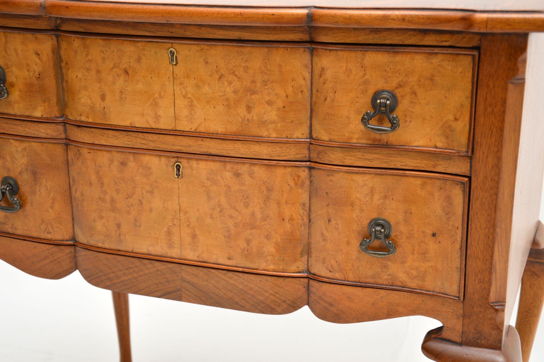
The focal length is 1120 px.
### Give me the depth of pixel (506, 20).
Approximately 1.31 m

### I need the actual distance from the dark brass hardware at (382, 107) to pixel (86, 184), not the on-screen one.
Approximately 0.45 m

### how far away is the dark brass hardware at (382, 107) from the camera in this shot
Approximately 1.42 m

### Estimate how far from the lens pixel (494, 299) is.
Approximately 1.46 m

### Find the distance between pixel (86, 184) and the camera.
Approximately 1.59 m

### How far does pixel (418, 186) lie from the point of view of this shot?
Approximately 1.45 m

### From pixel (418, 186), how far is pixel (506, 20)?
Approximately 0.25 m

